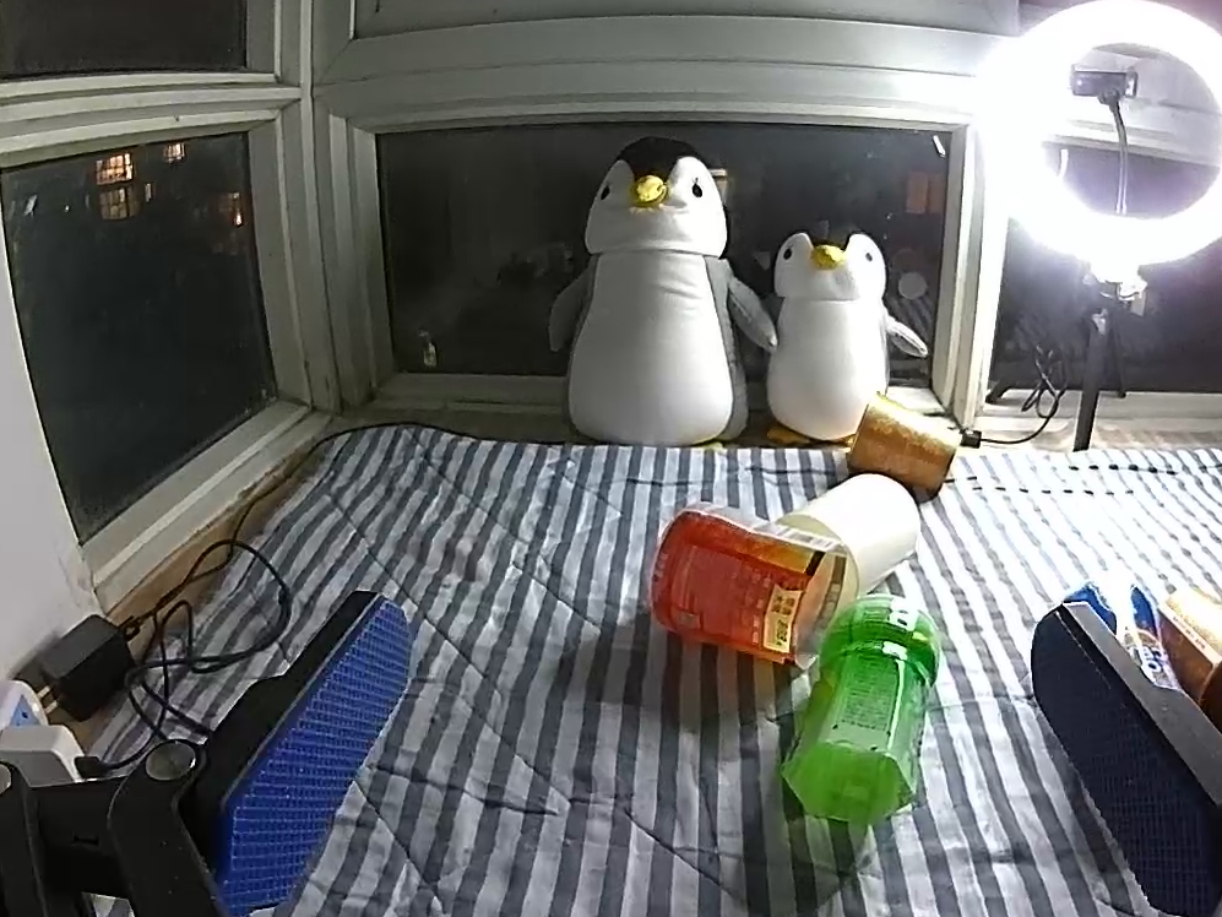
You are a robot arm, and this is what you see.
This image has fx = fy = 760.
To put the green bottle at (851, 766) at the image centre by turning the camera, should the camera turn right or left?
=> Right.
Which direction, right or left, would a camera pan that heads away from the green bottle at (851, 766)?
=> Left.
